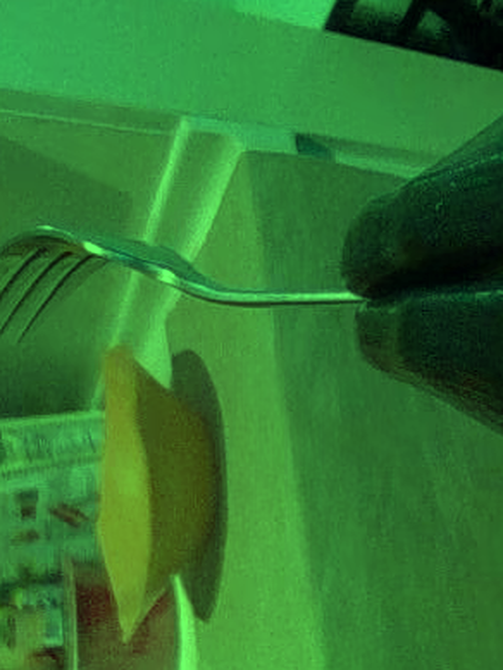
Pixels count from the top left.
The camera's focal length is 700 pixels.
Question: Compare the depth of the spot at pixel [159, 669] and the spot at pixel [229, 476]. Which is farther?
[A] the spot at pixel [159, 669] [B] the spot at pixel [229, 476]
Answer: A

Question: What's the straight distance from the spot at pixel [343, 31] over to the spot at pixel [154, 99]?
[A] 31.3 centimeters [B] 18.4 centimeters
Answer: B

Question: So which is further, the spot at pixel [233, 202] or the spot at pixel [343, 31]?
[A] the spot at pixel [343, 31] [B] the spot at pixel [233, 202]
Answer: A

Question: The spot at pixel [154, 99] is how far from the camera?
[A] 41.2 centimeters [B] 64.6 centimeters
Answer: A

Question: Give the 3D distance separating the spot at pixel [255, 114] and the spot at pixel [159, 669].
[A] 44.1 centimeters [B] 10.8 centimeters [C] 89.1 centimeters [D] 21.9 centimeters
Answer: A

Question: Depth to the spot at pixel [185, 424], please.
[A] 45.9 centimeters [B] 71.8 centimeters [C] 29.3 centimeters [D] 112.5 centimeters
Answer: A

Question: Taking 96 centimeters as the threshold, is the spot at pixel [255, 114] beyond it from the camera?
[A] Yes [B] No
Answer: B

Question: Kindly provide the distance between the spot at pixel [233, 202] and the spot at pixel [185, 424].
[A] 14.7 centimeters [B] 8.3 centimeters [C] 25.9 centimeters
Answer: A

